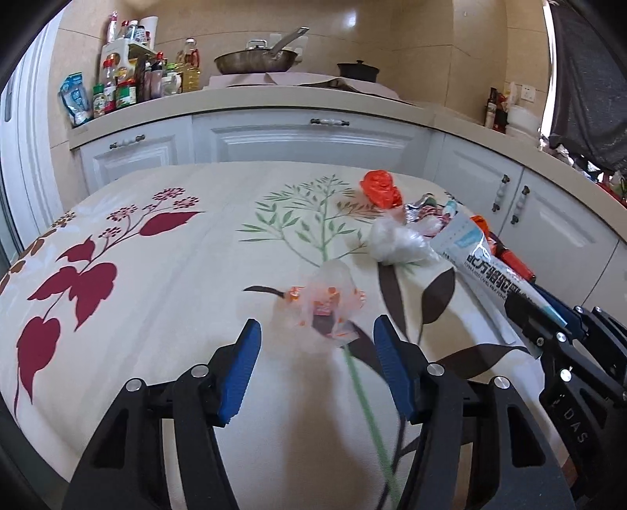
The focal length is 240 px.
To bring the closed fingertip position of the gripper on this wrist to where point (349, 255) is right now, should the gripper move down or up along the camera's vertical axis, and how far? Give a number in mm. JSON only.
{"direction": "up", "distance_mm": 42}

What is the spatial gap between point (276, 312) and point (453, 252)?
0.14m

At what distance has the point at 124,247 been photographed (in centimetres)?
19.8

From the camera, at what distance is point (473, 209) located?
0.64 m

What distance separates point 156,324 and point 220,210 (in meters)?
0.17

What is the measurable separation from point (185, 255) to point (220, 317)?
3.37 inches

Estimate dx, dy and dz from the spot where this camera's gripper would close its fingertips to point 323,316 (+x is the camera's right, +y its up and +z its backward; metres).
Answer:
(0.005, -0.001, -0.027)

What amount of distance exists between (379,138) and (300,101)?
296 millimetres

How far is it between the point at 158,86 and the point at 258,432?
837 mm

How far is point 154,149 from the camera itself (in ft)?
1.62

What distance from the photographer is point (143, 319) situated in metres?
0.14

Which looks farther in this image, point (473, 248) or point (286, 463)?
point (473, 248)

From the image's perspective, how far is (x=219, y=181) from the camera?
356 millimetres

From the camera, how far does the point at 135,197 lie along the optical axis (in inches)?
12.07

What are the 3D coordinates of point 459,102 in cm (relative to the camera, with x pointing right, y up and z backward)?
(60.9, 68.7, -72.3)

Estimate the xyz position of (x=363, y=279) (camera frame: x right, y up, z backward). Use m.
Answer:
(0.037, -0.013, -0.191)

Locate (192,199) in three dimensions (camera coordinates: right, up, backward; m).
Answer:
(-0.173, 0.089, -0.295)

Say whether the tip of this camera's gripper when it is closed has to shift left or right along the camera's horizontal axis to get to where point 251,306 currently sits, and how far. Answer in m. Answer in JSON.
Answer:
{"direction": "left", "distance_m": 0.044}

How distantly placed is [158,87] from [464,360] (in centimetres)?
88.6

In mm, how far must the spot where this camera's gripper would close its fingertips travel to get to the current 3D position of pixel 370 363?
40

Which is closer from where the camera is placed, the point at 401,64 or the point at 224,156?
the point at 224,156

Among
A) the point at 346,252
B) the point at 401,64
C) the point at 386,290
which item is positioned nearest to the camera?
the point at 386,290

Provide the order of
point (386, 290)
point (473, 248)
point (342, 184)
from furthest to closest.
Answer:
point (342, 184) > point (386, 290) > point (473, 248)

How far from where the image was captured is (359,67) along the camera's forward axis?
0.72 metres

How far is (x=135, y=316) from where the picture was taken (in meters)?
0.14

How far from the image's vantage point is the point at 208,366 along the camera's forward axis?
0.07 metres

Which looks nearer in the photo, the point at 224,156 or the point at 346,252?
the point at 346,252
